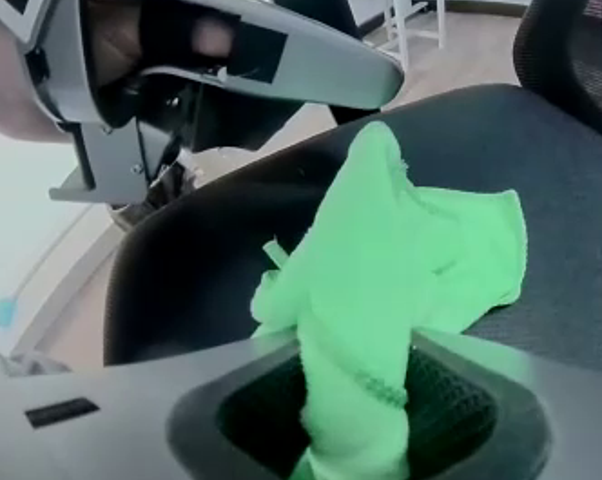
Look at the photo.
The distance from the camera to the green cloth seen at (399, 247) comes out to 0.099 metres.
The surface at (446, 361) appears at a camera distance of 0.074 metres.
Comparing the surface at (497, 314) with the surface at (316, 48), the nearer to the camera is the surface at (316, 48).
